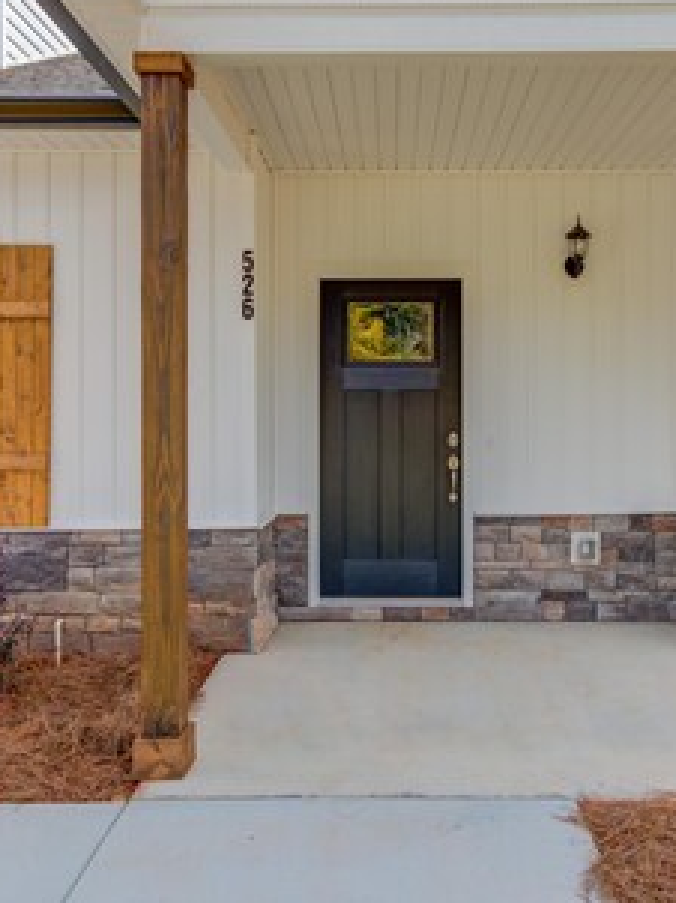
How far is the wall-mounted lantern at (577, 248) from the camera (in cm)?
557.4
